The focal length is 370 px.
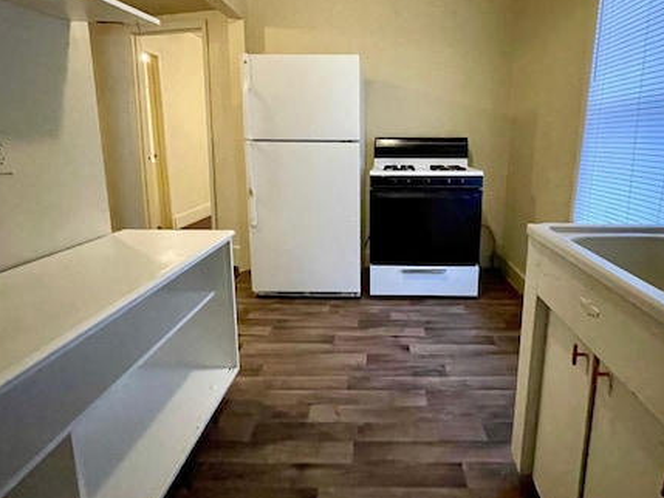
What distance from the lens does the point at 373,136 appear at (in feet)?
10.6

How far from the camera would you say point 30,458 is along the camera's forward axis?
806mm

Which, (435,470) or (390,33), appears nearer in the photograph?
(435,470)

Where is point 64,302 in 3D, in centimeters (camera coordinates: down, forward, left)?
(12, 102, 63)

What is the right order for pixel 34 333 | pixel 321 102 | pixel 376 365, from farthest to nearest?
pixel 321 102, pixel 376 365, pixel 34 333

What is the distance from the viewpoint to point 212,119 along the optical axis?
335cm

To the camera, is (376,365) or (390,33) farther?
(390,33)

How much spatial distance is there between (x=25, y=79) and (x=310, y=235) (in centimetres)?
184

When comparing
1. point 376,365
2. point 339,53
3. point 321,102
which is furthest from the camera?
point 339,53

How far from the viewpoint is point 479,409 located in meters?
1.72

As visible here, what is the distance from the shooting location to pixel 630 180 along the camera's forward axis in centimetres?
154

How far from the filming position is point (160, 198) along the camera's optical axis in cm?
508

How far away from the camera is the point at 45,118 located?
1.33 meters

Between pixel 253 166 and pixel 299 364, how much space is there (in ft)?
4.68

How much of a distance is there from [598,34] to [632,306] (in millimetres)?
1870

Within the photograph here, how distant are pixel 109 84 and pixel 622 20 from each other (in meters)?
4.27

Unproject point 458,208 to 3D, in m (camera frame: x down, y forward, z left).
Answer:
(-0.31, 2.65, -0.96)

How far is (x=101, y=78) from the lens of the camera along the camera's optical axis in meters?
3.82

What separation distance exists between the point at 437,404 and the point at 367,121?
2339 millimetres

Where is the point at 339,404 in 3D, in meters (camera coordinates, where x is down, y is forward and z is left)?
(0.71, 1.83, -0.06)

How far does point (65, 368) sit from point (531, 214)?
2.73 meters

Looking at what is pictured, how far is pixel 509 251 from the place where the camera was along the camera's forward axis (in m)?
3.07

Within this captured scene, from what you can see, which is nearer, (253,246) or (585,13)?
(585,13)
